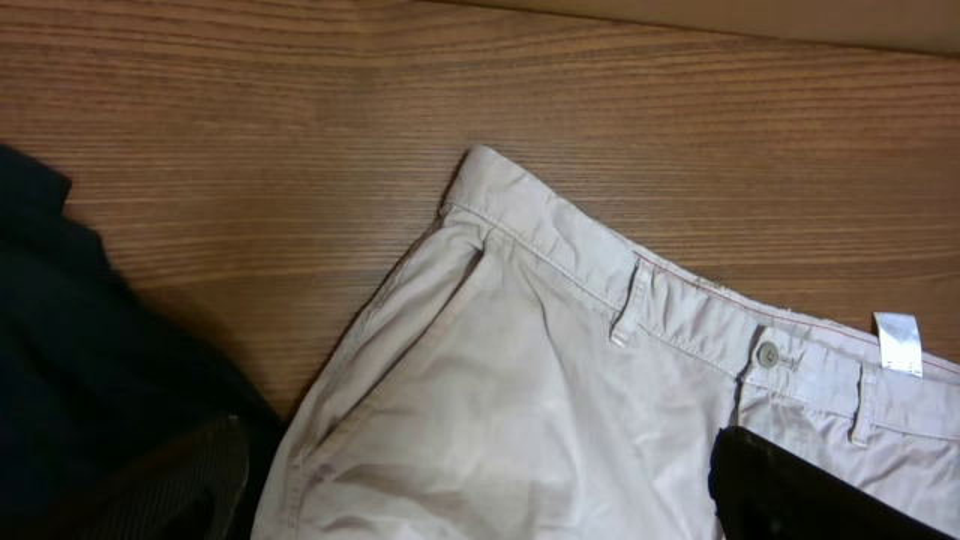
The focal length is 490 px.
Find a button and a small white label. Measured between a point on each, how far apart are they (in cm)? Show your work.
Button: pixel (768, 354), depth ~ 32.7 cm
Small white label: pixel (902, 351), depth ~ 35.1 cm
Gap in the image plane ~ 11.2 cm
Depth gap = 35.1 - 32.7 = 2.4 cm
Straight-line distance = sqrt(gap in the image plane**2 + depth gap**2) = sqrt(11.2**2 + 2.4**2) = 11.5 cm
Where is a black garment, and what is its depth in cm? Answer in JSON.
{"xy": [114, 383], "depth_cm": 23.7}
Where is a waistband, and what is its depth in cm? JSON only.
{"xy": [714, 323], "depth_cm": 32.2}
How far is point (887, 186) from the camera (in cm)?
36.0
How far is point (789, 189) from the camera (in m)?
0.343
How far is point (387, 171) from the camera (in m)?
0.287
